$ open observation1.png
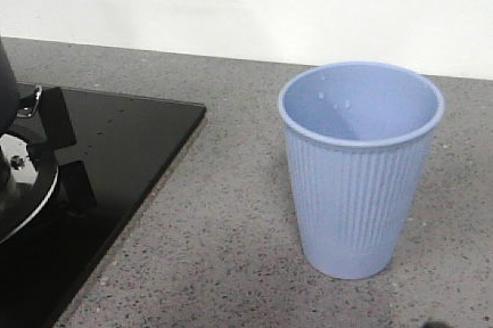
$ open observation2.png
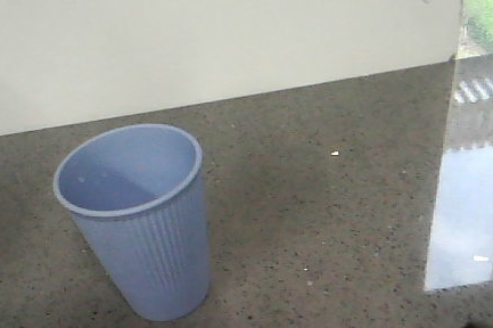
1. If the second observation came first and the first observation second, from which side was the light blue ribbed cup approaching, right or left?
left
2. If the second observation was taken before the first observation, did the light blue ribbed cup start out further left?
yes
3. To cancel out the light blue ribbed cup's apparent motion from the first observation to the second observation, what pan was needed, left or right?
left
